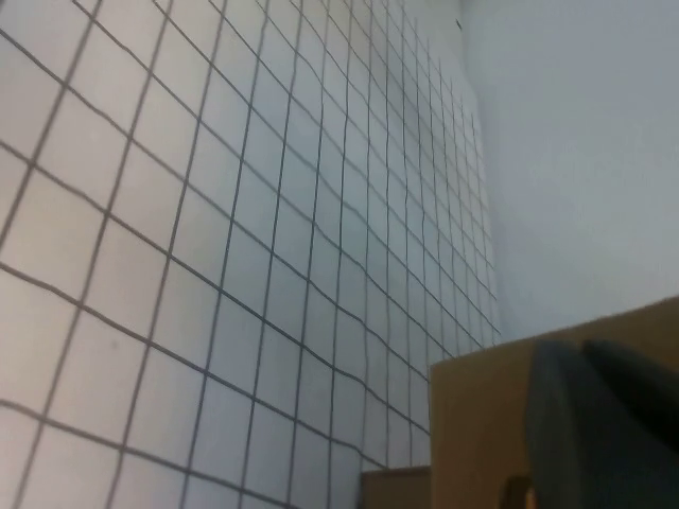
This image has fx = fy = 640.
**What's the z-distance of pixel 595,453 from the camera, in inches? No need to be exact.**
Somewhere near 3 inches.

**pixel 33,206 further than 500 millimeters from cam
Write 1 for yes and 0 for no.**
0

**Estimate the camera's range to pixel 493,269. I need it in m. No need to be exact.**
Maybe 0.78 meters.

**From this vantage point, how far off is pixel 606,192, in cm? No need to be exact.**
72 centimeters, roughly.

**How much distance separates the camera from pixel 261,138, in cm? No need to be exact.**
I'd estimate 42 centimeters.

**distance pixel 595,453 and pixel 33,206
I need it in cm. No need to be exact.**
It's about 24 centimeters.

